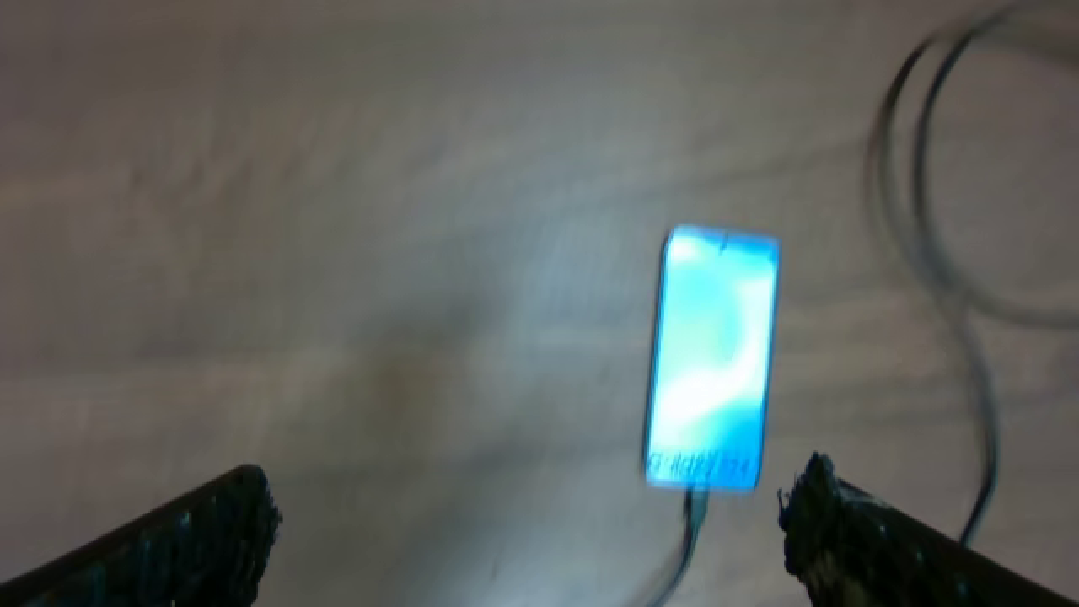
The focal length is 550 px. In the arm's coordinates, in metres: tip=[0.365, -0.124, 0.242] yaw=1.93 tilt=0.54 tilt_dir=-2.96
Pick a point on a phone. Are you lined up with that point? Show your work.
Phone: pixel (720, 263)
Where the gripper would land: (496, 389)
Offset right in the picture ~ 0.142 m
Offset up in the picture ~ 0.081 m
Picture right, in the arm's axes = (cos(yaw), sin(yaw)) = (cos(1.93), sin(1.93)) = (-0.352, 0.936)
Picture up, in the arm's axes = (-sin(yaw), cos(yaw)) = (-0.936, -0.352)
Move = offset right * picture right + offset up * picture up = 0.142 * (-0.352, 0.936) + 0.081 * (-0.936, -0.352) = (-0.126, 0.104) m
Target = tip + move = (0.365, -0.124) + (-0.126, 0.104) = (0.239, -0.020) m
Distance to move = sqrt((-0.126)**2 + 0.104**2) = 0.163 m
Lined up (within 0.02 m)? 0.163 >= 0.02, so no
